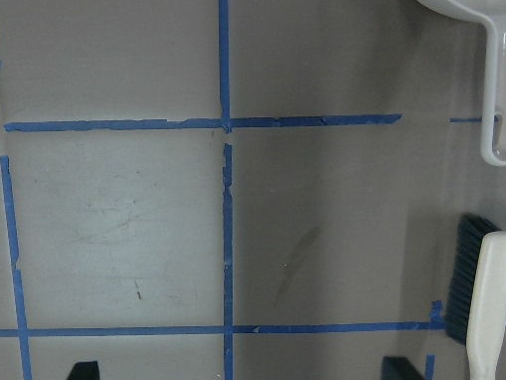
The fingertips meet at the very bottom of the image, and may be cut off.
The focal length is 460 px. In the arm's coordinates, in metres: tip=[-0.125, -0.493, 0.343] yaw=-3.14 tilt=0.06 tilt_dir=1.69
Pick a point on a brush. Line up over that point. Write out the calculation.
Brush: at (486, 315)
Going straight down, the gripper lands at: (212, 205)
Offset right in the image ≈ 0.281 m
Offset up in the image ≈ -0.113 m
Image right, in the arm's axes = (cos(yaw), sin(yaw)) = (cos(-3.14), sin(-3.14)) = (-1.000, -0.002)
Image up, in the arm's axes = (-sin(yaw), cos(yaw)) = (0.002, -1.000)
Move = offset right × image right + offset up × image up = 0.281 × (-1.000, -0.002) + (-0.113) × (0.002, -1.000) = (-0.281, 0.112) m
Goal = tip + move = (-0.125, -0.493) + (-0.281, 0.112) = (-0.406, -0.381) m
Distance to move = √((-0.281)² + 0.112²) = 0.302 m
Already lined up (within 0.02 m)? 0.302 ≥ 0.02, so no
